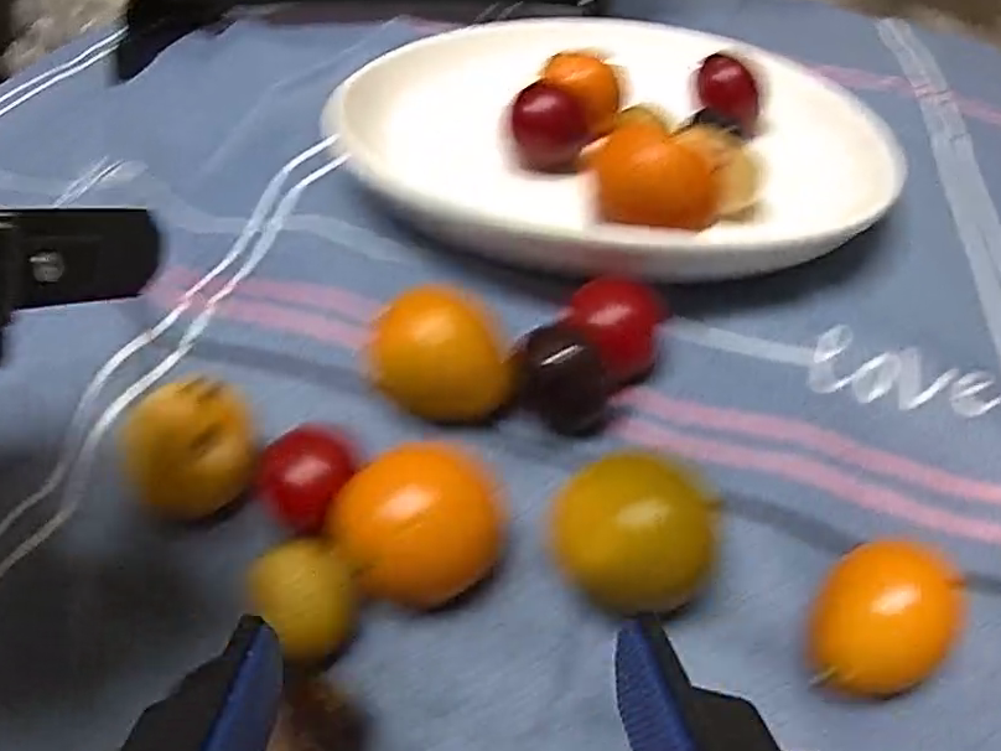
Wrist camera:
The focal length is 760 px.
If a scanner read this picture from top to bottom, which of the small yellow-green fruit at <302, 597> or the dark plum at <564, 376> would get scanned first?
the dark plum
Suppose this picture is shown in a mirrored, selfie-style preview. Does the small yellow-green fruit at <302, 597> appear on the left or right side of the dark plum at <564, 376>?
right
Suppose the picture is mirrored left-to-right. Is the yellow-green round fruit at <634, 531> then to the right or left of the small yellow-green fruit at <302, 597>?
left
